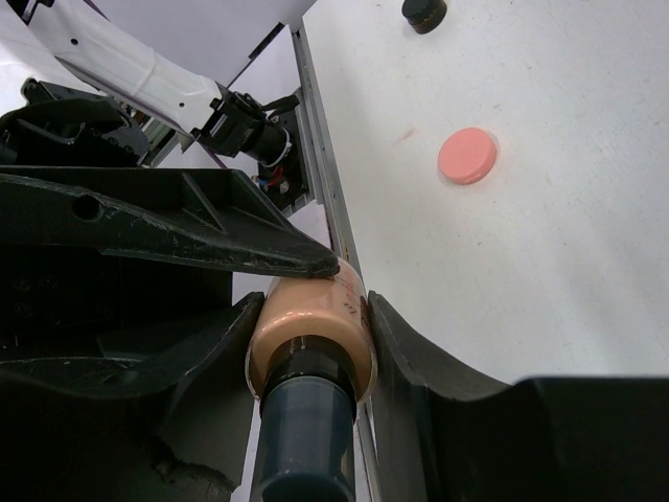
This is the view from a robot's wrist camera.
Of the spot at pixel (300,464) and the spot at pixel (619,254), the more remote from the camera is the spot at pixel (619,254).
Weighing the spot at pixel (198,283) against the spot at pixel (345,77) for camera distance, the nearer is the spot at pixel (198,283).
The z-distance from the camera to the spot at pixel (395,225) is forty-five centimetres.
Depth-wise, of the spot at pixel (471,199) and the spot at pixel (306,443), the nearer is the spot at pixel (306,443).
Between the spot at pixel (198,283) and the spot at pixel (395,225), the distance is thirty centimetres.
